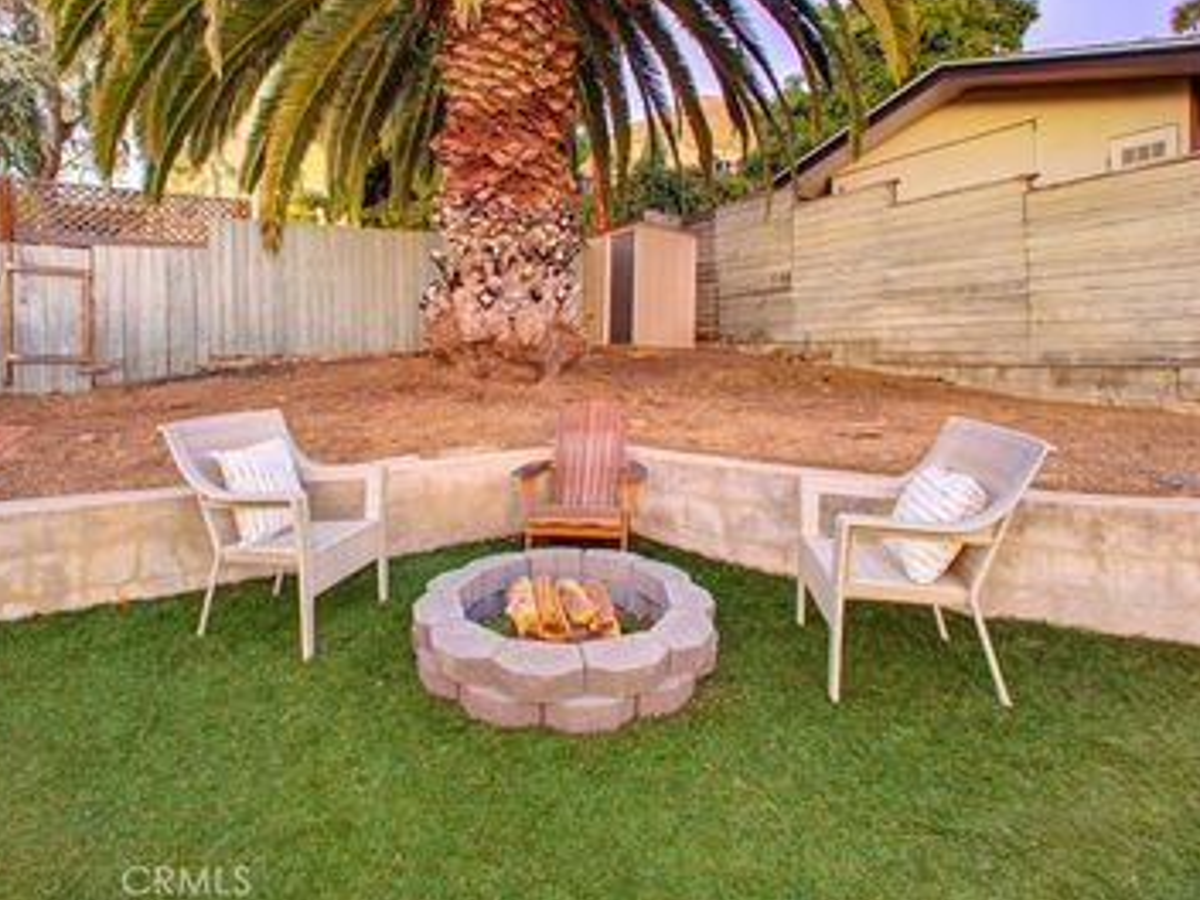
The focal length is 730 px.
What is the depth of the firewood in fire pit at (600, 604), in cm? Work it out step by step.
Endpoints: (597, 580), (606, 636)
Actual span ≈ 26.0 cm
Apparent span = sqrt((606 - 597)^2 + (636 - 580)^2) = 57 px
Depth = focal length * actual span / apparent span = 730 * 26.0 / 57 = 333.0 cm
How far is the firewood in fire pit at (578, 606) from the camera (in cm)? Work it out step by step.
Endpoints: (570, 578), (587, 629)
Actual span ≈ 24.7 cm
Apparent span = sqrt((587 - 570)^2 + (629 - 578)^2) = 54 px
Depth = focal length * actual span / apparent span = 730 * 24.7 / 54 = 333.9 cm
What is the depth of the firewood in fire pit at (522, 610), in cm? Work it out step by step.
Endpoints: (517, 577), (527, 637)
Actual span ≈ 27.9 cm
Apparent span = sqrt((527 - 517)^2 + (637 - 577)^2) = 61 px
Depth = focal length * actual span / apparent span = 730 * 27.9 / 61 = 333.9 cm
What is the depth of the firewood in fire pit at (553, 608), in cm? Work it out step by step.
Endpoints: (546, 575), (556, 641)
Actual span ≈ 29.4 cm
Apparent span = sqrt((556 - 546)^2 + (641 - 575)^2) = 67 px
Depth = focal length * actual span / apparent span = 730 * 29.4 / 67 = 320.3 cm
